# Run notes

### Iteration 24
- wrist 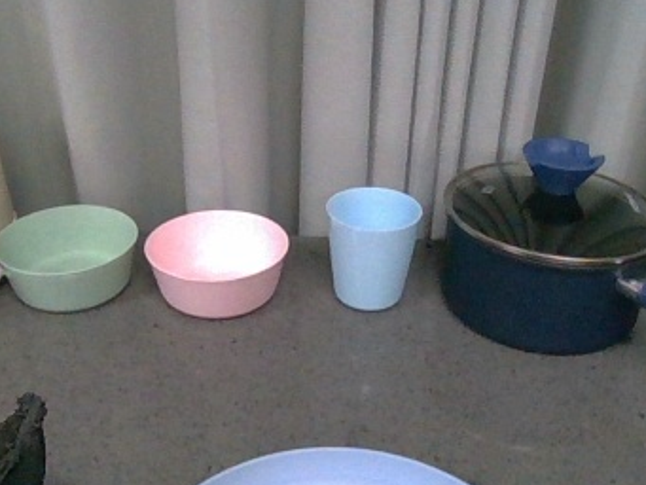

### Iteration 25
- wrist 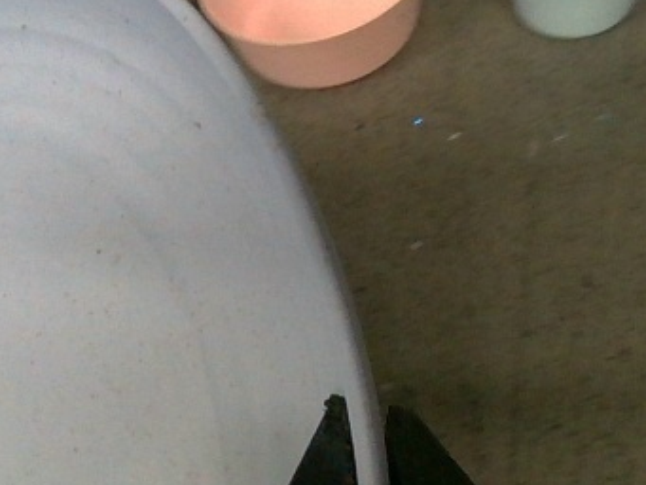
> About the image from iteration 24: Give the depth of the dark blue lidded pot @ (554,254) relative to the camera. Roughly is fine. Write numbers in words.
Fifty-three centimetres.

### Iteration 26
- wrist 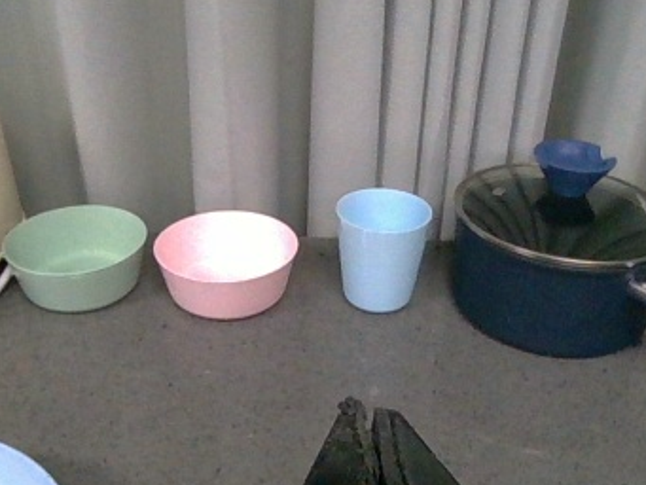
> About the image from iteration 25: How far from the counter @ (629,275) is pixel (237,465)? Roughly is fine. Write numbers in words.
Twenty-three centimetres.
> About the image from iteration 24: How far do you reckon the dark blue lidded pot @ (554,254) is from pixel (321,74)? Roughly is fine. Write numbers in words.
Twenty-five centimetres.
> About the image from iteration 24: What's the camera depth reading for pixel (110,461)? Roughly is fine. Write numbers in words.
Forty-six centimetres.
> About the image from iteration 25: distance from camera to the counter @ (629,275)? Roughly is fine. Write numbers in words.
Thirty centimetres.
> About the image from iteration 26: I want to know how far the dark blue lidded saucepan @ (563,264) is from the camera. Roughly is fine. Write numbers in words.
Fifty-three centimetres.
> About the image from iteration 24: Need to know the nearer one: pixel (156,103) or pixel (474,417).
Pixel (474,417).
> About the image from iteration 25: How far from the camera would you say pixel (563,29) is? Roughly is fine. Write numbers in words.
Thirty-seven centimetres.
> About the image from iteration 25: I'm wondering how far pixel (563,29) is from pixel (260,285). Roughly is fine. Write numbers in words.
Thirty centimetres.
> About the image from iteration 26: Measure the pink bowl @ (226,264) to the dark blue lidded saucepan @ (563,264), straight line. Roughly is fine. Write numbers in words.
Twenty-eight centimetres.
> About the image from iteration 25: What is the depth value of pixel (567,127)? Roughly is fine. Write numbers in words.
Thirty-five centimetres.
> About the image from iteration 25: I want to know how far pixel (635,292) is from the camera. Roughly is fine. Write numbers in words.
Twenty-nine centimetres.
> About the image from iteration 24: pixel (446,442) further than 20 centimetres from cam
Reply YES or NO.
YES.
